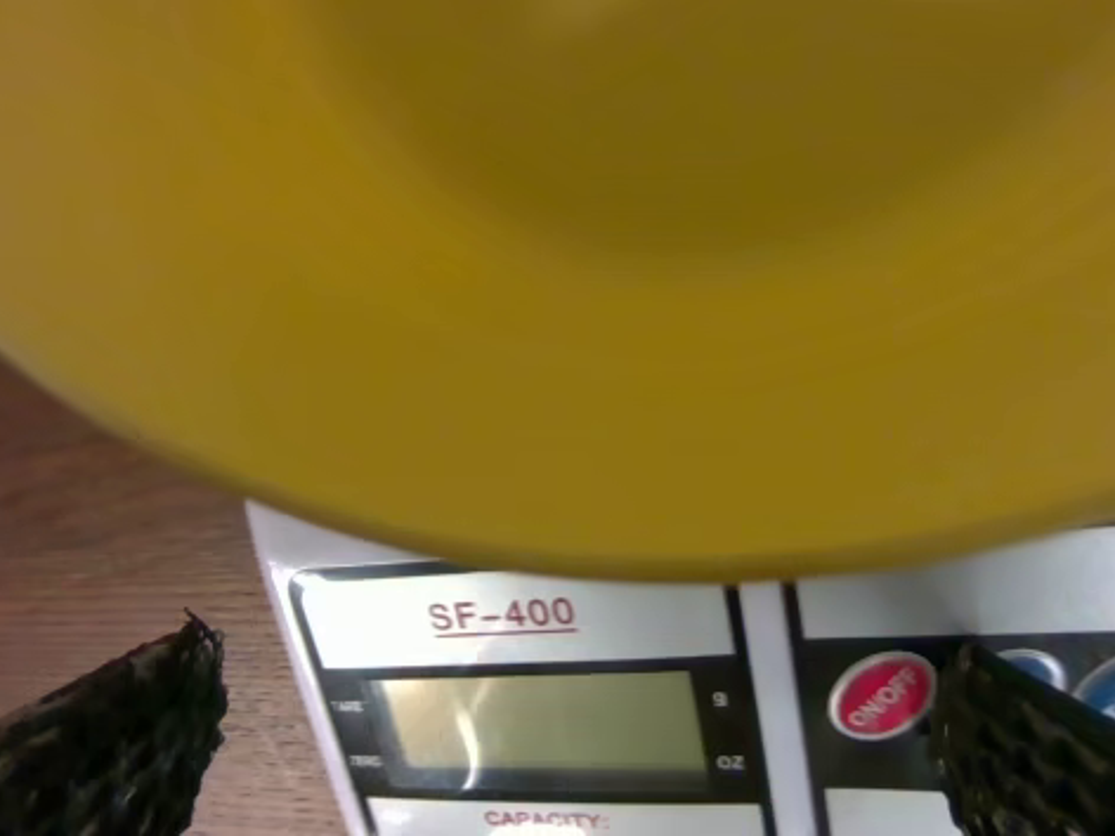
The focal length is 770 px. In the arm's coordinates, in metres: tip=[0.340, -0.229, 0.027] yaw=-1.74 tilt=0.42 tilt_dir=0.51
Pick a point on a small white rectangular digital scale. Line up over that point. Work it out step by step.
Small white rectangular digital scale: at (539, 704)
Where the gripper would land: (608, 643)
Offset right in the image ≈ -0.011 m
Offset up in the image ≈ -0.012 m
Image right, in the arm's axes = (cos(yaw), sin(yaw)) = (cos(-1.74), sin(-1.74)) = (-0.168, -0.986)
Image up, in the arm's axes = (-sin(yaw), cos(yaw)) = (0.986, -0.168)
Move = offset right × image right + offset up × image up = -0.011 × (-0.168, -0.986) + (-0.012) × (0.986, -0.168) = (-0.010, 0.013) m
Target = tip + move = (0.340, -0.229) + (-0.010, 0.013) = (0.330, -0.216) m
Length of the move = √((-0.010)² + 0.013²) = 0.016 m
Lined up before the move (within 0.02 m)? 0.016 < 0.02, so yes
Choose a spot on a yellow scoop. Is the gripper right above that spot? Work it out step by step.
Yellow scoop: at (204, 201)
Where the gripper would land: (608, 643)
Offset right in the image ≈ -0.020 m
Offset up in the image ≈ 0.054 m
Image right, in the arm's axes = (cos(yaw), sin(yaw)) = (cos(-1.74), sin(-1.74)) = (-0.168, -0.986)
Image up, in the arm's axes = (-sin(yaw), cos(yaw)) = (0.986, -0.168)
Move = offset right × image right + offset up × image up = -0.020 × (-0.168, -0.986) + 0.054 × (0.986, -0.168) = (0.057, 0.011) m
Target = tip + move = (0.340, -0.229) + (0.057, 0.011) = (0.397, -0.218) m
Length of the move = √(0.057² + 0.011²) = 0.058 m
Lined up (within 0.02 m)? 0.058 ≥ 0.02, so no
